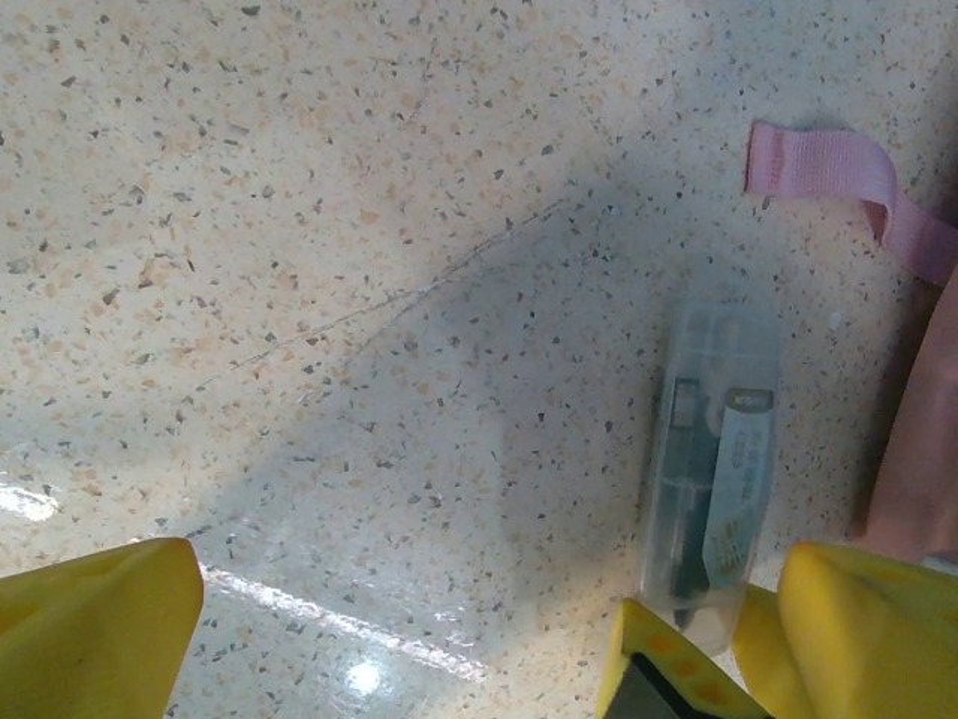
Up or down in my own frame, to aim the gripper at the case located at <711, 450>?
down
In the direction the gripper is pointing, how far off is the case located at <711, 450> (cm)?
10.0
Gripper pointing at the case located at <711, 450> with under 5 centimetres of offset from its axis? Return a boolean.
false
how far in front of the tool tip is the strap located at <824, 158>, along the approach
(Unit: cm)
16.7
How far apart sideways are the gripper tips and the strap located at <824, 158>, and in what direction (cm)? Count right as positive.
12.8
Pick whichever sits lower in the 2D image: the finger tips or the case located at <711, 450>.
the finger tips
